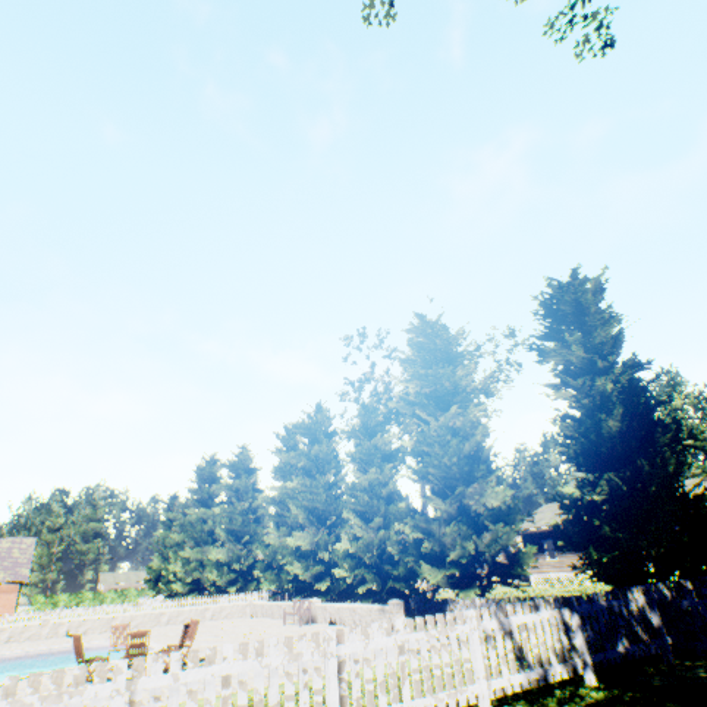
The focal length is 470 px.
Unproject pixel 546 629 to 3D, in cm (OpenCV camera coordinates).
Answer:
(345, 498, 869)

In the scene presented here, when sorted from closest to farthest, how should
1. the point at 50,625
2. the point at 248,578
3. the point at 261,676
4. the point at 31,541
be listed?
the point at 261,676 → the point at 50,625 → the point at 248,578 → the point at 31,541

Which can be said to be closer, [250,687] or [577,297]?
[250,687]

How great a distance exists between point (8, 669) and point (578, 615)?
71.8 ft

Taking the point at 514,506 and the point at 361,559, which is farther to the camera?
the point at 361,559

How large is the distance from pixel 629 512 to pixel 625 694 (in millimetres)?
7833

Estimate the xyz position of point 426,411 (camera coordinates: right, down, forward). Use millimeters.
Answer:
(3334, 2719, 22040)

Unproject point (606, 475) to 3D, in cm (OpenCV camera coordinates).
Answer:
(773, 377, 1482)

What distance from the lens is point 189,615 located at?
88.5 ft

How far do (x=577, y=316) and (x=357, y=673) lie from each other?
48.9ft

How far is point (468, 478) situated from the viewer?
20.4 metres

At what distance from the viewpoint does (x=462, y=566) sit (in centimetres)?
1800

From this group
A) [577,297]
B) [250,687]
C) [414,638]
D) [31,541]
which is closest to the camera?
[414,638]

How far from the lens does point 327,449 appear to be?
29.2 metres

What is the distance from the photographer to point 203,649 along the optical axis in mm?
16163

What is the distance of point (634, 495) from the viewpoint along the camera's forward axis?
1492 cm

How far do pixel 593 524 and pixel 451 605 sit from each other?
6747 millimetres

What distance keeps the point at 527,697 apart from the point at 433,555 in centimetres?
1145

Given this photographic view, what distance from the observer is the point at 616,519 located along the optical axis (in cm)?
1443

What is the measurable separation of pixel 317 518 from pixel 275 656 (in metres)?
23.0

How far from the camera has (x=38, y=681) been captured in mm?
4770

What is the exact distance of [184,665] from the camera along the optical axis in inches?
522
